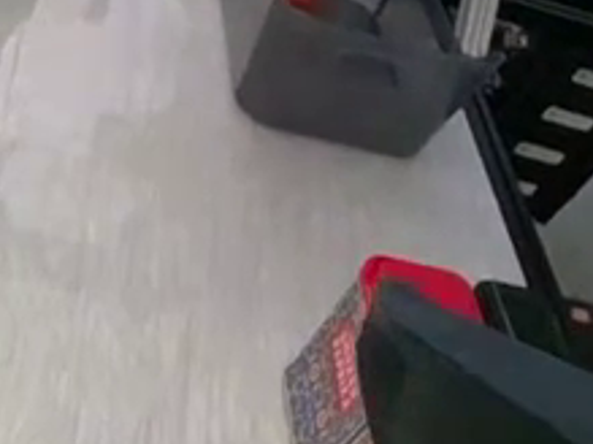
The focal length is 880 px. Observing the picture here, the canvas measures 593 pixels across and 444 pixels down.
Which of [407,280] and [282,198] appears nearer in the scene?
[407,280]

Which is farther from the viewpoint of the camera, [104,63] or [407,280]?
[104,63]

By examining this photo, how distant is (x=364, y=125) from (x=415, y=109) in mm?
30

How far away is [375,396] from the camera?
106mm

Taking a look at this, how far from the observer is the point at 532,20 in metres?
0.753

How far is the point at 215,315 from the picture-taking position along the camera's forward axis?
1.373ft

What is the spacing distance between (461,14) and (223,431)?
40.2 centimetres

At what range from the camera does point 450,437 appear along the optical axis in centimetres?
9.0

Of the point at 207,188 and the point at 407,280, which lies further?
the point at 207,188

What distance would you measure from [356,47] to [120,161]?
0.466 feet

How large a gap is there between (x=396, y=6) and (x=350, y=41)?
197 millimetres

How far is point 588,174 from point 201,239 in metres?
0.514

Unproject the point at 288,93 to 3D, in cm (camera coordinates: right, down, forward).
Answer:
(-0.7, -7.4, 51.6)

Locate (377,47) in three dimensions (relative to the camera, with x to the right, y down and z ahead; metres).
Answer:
(0.041, -0.095, 0.496)

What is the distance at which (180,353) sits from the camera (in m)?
0.394

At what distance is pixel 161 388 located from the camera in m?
0.377

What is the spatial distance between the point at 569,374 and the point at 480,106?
590 millimetres

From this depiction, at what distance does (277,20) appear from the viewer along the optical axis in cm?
48.7

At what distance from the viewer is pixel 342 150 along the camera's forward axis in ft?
1.820

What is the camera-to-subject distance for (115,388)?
0.366m

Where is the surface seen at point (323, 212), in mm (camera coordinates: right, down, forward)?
(12, -6, 506)
